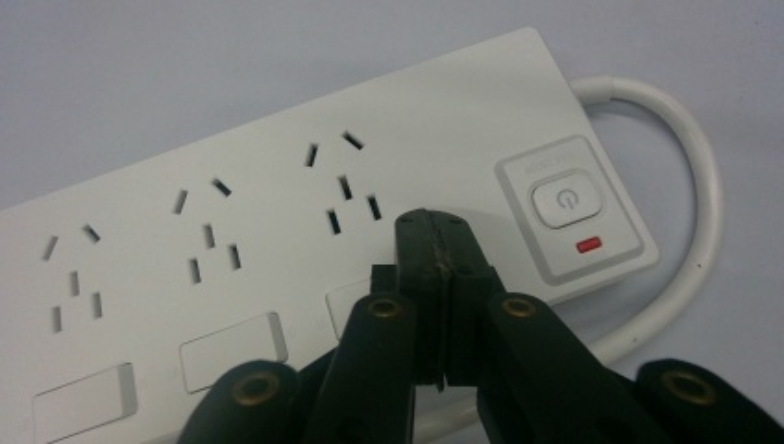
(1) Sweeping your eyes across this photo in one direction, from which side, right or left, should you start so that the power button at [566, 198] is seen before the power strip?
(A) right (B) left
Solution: A
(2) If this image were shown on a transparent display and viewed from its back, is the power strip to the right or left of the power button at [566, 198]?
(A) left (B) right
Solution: B
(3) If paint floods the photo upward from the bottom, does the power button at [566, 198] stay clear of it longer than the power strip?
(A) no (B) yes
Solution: B
